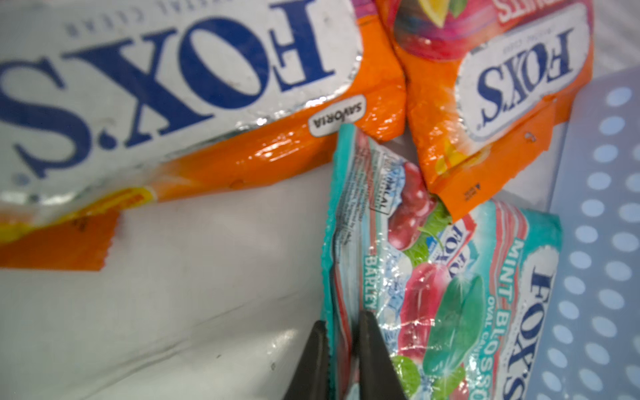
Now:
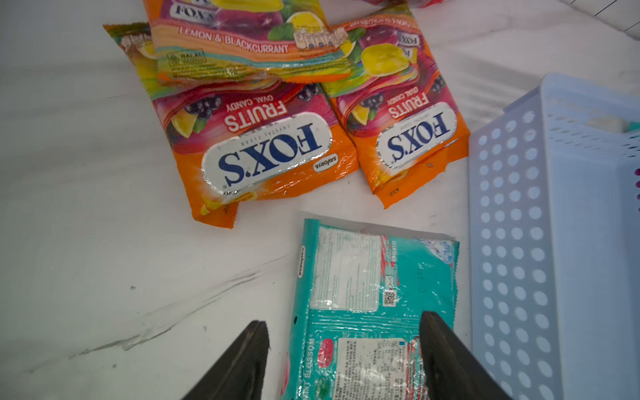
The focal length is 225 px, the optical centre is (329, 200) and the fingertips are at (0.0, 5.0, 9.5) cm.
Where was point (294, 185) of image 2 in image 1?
[261, 166]
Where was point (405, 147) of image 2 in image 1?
[506, 95]
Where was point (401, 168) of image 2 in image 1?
[488, 139]
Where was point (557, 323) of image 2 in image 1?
out of view
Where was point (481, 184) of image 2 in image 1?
[590, 178]
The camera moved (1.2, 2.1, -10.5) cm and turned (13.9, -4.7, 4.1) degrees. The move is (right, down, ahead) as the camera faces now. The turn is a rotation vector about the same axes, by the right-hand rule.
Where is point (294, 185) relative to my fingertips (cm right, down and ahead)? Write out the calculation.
Match in image 1: (261, 166)
Lens distortion: small
With the camera's turn undone = (261, 166) rotated by (-13.9, 4.7, -4.1) degrees = (281, 225)
Disparity in y = 225 − 185 = 40 px
Pixels from centre = 225 − 200 = 25 px
Depth = (focal length × move down − pixels from centre × move ahead) ÷ disparity = (225 × 2.1 − 25 × (-10.5)) ÷ 40 = (472.5 − (-262.5)) ÷ 40 = 735 ÷ 40 = 18.4 cm
Right of the camera = (x − centre x) × depth ÷ focal length = (294 − 329) × 18.4 ÷ 225 = -2.9 cm
Down from the camera = (y − centre y) × depth ÷ focal length = (185 − 200) × 18.4 ÷ 225 = -1.2 cm
From the fingertips = (right, down, depth) − fingertips = (-2.9, -1.2, 18.4) − (0.0, 5.0, 9.5) = (-2.9, -6.2, 8.9) cm
Between the fingers? no
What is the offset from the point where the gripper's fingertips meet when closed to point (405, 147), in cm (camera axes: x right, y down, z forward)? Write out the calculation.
Match in image 1: (506, 95)
Lens distortion: small
With the camera's turn undone = (506, 95) rotated by (-13.9, 4.7, -4.1) degrees = (514, 139)
Disparity in x = 514 − 405 = 109 px
Pixels from centre = 514 − 329 = 185 px
Depth = (focal length × move right − pixels from centre × move ahead) ÷ disparity = (225 × 1.2 − 185 × (-10.5)) ÷ 109 = (270 − (-1942.5)) ÷ 109 = 2212.5 ÷ 109 = 20.3 cm
Right of the camera ≈ 6.9 cm
Down from the camera ≈ -4.5 cm
From the fingertips = (right, down, depth) − fingertips = (6.9, -4.5, 20.3) − (0.0, 5.0, 9.5) = (6.9, -9.5, 10.8) cm
Between the fingers? no
